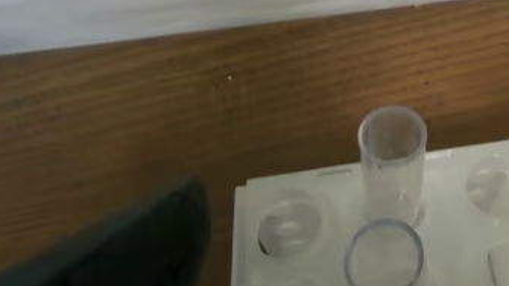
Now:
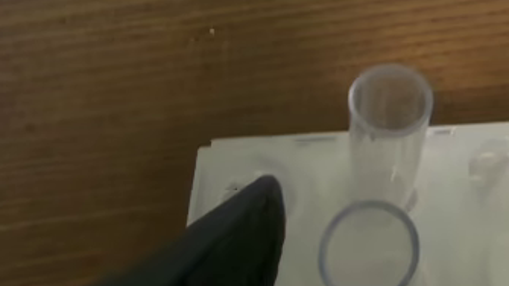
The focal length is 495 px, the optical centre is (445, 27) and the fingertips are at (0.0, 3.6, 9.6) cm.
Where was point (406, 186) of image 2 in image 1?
[413, 204]
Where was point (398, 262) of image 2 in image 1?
[408, 268]
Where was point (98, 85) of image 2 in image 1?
[133, 138]
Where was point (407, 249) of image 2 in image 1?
[414, 257]
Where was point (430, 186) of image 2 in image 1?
[434, 203]
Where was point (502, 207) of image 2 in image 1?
[500, 216]
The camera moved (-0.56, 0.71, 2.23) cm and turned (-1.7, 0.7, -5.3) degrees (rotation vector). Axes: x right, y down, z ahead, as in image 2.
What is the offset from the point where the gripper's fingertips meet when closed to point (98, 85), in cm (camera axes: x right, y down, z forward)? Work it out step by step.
Same point in image 1: (133, 138)
Lens distortion: small
With the camera's turn undone = (133, 138) rotated by (1.7, -0.7, 5.3) degrees = (118, 94)
Disparity in x = 118 - 98 = 20 px
Pixels from centre = 118 - 445 = -327 px
Depth = (focal length × move right - pixels from centre × move ahead) / disparity = (495 × (-0.56) - (-327) × 2.23) / 20 = (-277.2 - (-729.21)) / 20 = 452.01 / 20 = 22.6 cm
Right of the camera ≈ -16.1 cm
Down from the camera ≈ 2.7 cm
Offset = (right, down, depth) - fingertips = (-16.1, 2.7, 22.6) - (0.0, 3.6, 9.6) = (-16.1, -0.9, 13.0) cm
Between the fingers? no
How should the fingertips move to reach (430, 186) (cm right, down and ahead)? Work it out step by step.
Same point in image 1: (434, 203)
Lens distortion: small
With the camera's turn undone = (434, 203) rotated by (1.7, -0.7, 5.3) degrees = (413, 185)
Disparity in x = 413 - 430 = -17 px
Pixels from centre = 413 - 445 = -32 px
Depth = (focal length × move right - pixels from centre × move ahead) / disparity = (495 × (-0.56) - (-32) × 2.23) / (-17) = (-277.2 - (-71.36)) / (-17) = -205.84 / (-17) = 12.1 cm
Right of the camera = (x - centre x) × depth / focal length = (430 - 445) × 12.1 / 495 = -0.4 cm
Down from the camera = (y - centre y) × depth / focal length = (186 - 27) × 12.1 / 495 = 3.9 cm
Offset = (right, down, depth) - fingertips = (-0.4, 3.9, 12.1) - (0.0, 3.6, 9.6) = (-0.4, 0.3, 2.5) cm
Between the fingers? no
